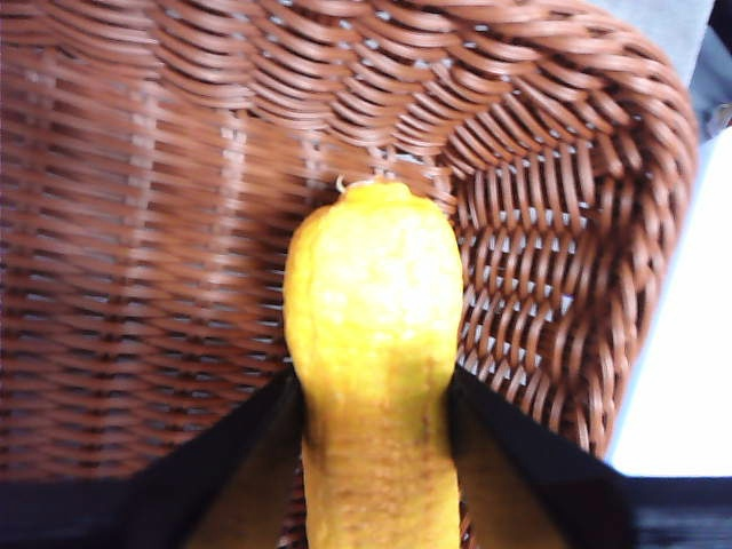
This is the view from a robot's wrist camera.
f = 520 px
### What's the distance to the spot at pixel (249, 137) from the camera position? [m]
0.158 m.

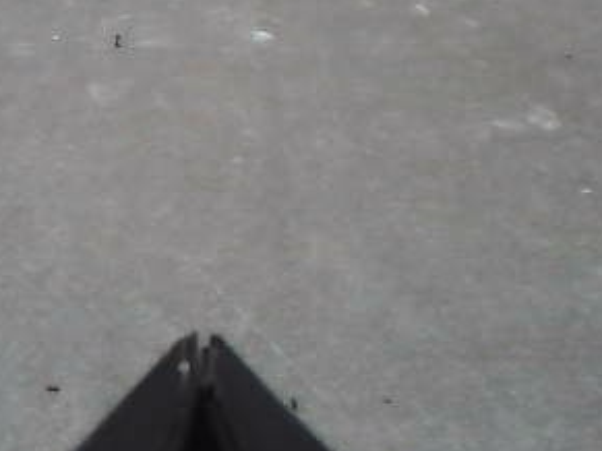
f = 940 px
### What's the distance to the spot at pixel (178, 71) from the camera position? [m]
0.450 m.

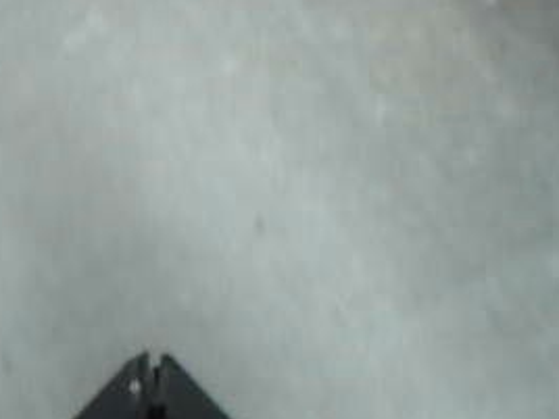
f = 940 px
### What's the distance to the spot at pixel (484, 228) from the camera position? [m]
0.485 m.

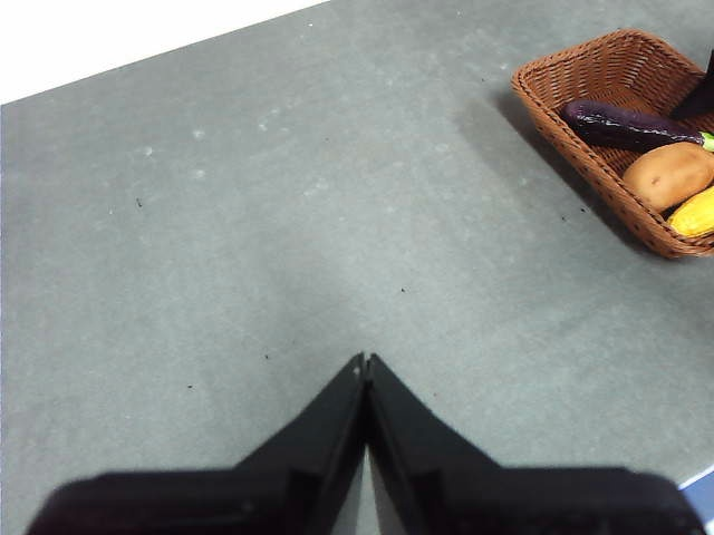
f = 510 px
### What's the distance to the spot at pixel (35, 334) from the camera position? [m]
0.500 m.

